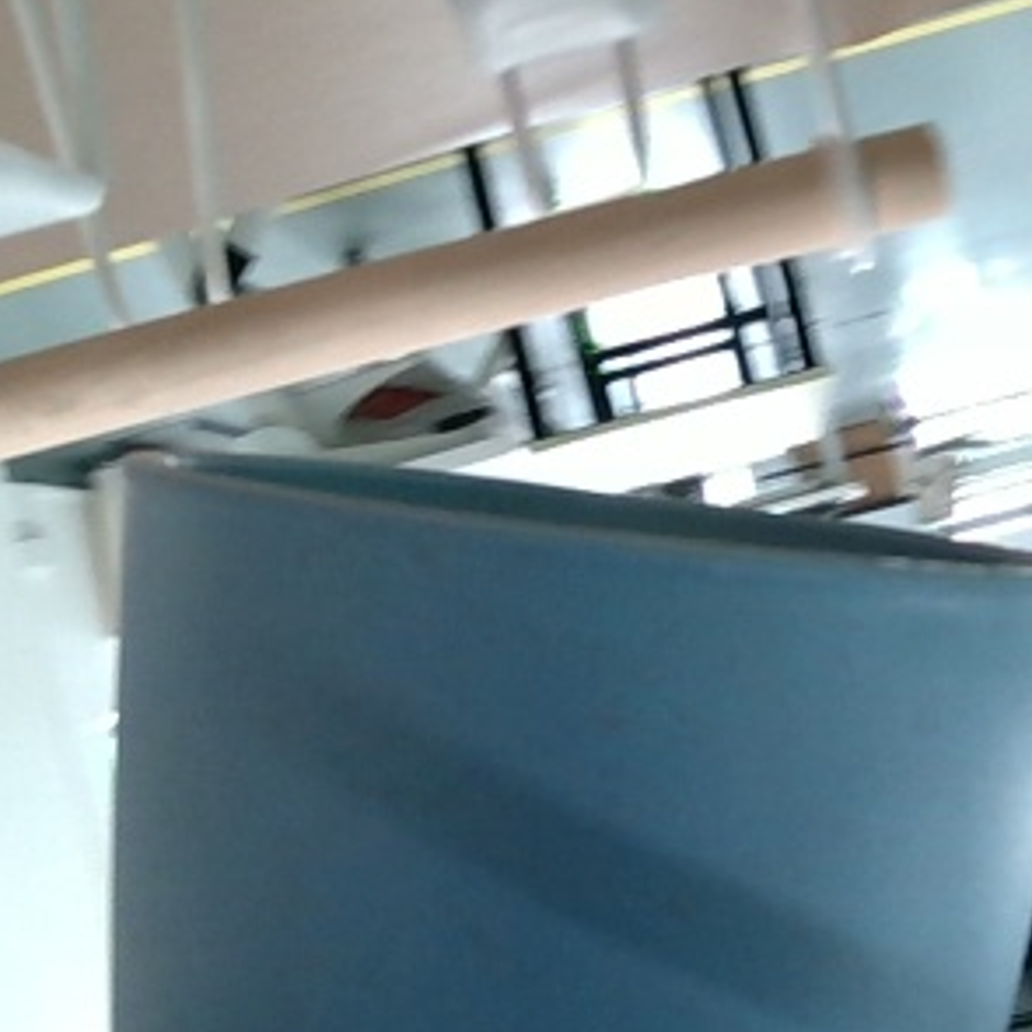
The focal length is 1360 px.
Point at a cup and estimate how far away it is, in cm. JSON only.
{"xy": [571, 956], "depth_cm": 7.9}
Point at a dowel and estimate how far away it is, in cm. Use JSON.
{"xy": [222, 355], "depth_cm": 18.9}
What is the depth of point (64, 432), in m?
0.19
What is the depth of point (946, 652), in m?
0.08
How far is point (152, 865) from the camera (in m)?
0.09
